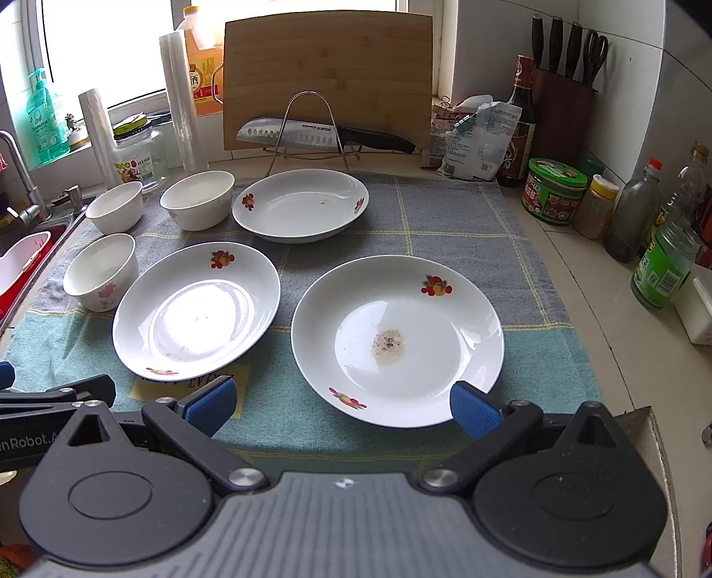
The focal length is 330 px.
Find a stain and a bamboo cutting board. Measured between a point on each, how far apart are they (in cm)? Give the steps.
Stain: at (389, 344), depth ≈ 29.3 cm
Bamboo cutting board: at (369, 63), depth ≈ 43.2 cm
Gap in the image plane ≈ 42.8 cm
Depth gap = 43.2 − 29.3 = 13.9 cm
Distance = √(gap in the image plane² + depth gap²) = √(42.8² + 13.9²) = 45.0 cm
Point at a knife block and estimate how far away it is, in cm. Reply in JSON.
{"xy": [562, 101], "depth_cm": 39.0}
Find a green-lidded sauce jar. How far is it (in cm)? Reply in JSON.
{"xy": [555, 187], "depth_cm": 39.9}
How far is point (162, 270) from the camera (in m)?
0.338
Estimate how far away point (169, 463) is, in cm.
5.4
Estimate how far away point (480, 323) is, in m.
0.286
